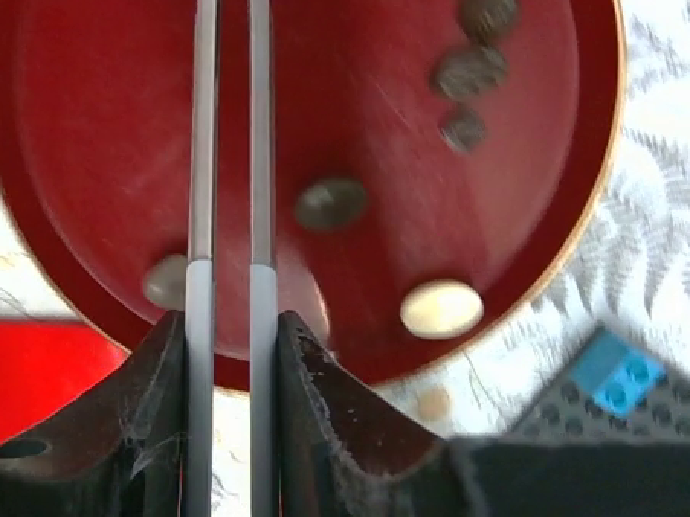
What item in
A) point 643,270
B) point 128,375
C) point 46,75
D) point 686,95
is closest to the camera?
point 128,375

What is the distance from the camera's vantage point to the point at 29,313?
35.5cm

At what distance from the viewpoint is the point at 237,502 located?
401mm

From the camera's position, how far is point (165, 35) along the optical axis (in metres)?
0.315

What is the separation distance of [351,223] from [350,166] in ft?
0.098

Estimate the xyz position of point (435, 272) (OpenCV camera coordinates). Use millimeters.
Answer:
(46, 7, 363)

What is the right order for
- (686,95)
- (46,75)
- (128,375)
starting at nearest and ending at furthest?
1. (128,375)
2. (46,75)
3. (686,95)

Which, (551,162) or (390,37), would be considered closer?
(390,37)

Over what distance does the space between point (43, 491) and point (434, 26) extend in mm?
320

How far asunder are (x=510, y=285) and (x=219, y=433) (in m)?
0.184

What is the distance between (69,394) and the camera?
14.55 inches

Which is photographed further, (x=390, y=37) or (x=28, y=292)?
(x=28, y=292)

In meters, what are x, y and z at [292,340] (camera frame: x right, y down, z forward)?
(-0.010, 0.015, 0.119)

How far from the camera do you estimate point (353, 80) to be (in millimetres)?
331

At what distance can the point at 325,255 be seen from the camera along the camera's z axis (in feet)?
1.167

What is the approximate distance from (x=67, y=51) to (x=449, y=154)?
20.0 cm

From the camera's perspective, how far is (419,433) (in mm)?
83

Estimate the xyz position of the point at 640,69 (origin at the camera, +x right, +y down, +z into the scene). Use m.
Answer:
(0.141, -0.092, 0.344)

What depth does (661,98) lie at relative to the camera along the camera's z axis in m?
0.349

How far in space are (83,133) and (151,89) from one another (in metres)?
0.043

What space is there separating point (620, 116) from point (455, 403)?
17.4 cm

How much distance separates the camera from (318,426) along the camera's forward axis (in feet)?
0.270
